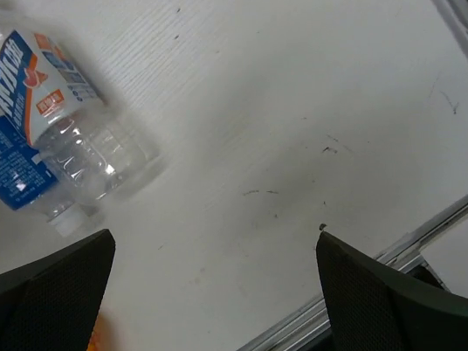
If you guide a person facing the camera toward the white-red bottle seen at <44, 98> by clock directions, with 12 straight ahead, is it closer to 9 o'clock or 3 o'clock? Return JSON. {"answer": "3 o'clock"}
If a marble started at the white-red bottle seen at <44, 98> and rolled straight toward the left edge of the photo, would it cross the photo's centre line? Return JSON. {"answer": "no"}
